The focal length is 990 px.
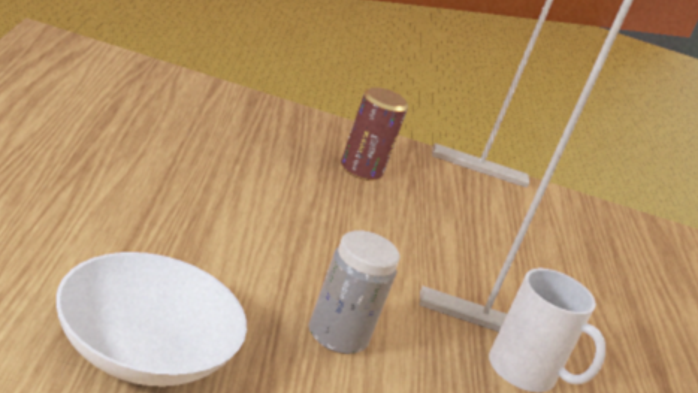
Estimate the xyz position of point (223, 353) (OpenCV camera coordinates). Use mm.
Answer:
(-122, 152, 959)

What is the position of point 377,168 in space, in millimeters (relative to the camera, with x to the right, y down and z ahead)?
(41, -41, 1417)

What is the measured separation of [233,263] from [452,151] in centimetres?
55.0

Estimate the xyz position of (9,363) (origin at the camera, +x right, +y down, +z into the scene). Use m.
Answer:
(-0.308, 0.152, 0.894)

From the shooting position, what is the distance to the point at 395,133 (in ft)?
4.588

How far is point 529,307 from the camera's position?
42.28 inches

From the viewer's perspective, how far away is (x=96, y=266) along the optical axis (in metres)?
0.986

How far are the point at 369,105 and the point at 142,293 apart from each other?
489 millimetres

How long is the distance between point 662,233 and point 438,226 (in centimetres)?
43.0

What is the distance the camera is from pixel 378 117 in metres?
1.374

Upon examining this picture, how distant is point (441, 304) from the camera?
118.2 cm

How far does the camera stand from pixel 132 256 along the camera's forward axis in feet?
3.315

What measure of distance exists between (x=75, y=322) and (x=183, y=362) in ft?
0.361

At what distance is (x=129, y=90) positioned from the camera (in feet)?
4.735

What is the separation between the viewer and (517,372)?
43.32 inches

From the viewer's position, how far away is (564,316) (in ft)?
3.472
